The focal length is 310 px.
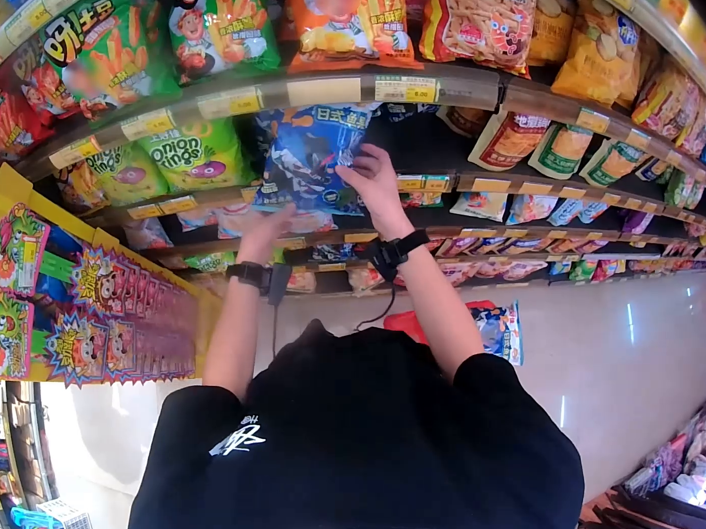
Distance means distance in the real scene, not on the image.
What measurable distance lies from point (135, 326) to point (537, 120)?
94.6 cm

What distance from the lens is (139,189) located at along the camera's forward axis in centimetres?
48.1

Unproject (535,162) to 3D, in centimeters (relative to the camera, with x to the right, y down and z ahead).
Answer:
(41.1, -22.7, 57.8)

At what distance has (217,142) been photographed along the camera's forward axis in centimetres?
41.3

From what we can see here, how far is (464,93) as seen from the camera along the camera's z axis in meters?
0.353

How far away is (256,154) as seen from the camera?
1.884ft

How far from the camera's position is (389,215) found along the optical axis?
0.443 meters

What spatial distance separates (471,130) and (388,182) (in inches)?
11.38

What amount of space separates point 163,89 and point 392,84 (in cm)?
28.8

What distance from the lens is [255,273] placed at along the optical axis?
0.467 m

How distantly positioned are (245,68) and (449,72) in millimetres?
254

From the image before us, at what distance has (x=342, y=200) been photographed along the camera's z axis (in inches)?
19.78

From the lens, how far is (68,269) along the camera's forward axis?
0.401m

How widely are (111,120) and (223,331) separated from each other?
357mm

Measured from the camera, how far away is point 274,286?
489 millimetres

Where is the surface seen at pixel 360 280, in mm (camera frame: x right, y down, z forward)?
(33, 65, 1304)

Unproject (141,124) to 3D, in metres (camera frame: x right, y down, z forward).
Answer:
(-0.282, -0.203, 0.327)
